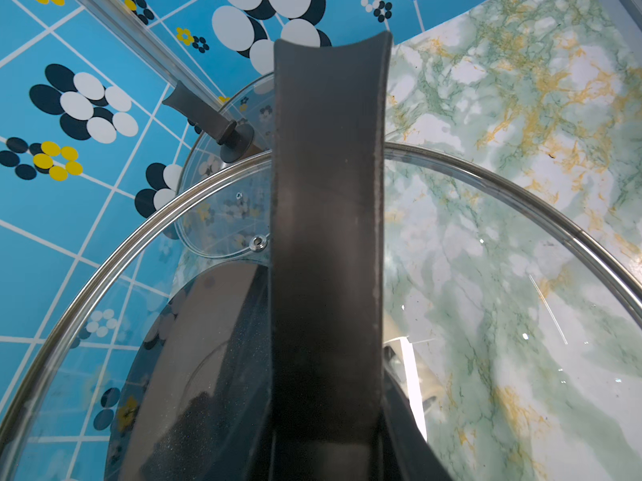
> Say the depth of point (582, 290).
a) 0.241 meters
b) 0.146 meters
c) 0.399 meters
a
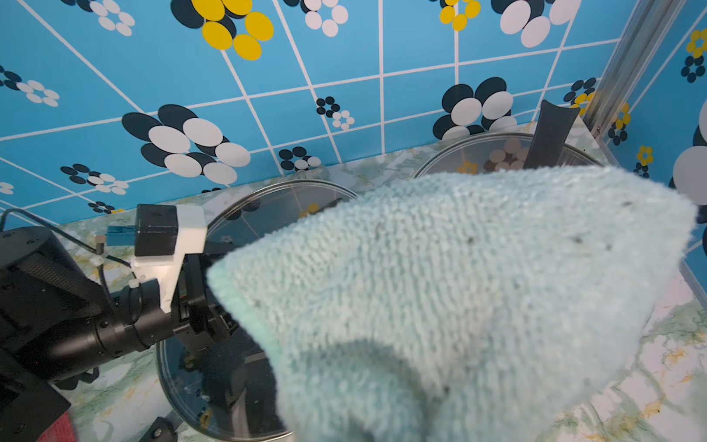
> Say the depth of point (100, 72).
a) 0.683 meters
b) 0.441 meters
b
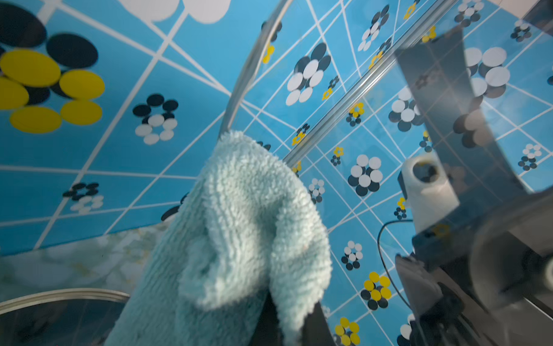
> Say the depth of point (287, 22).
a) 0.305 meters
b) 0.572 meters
a
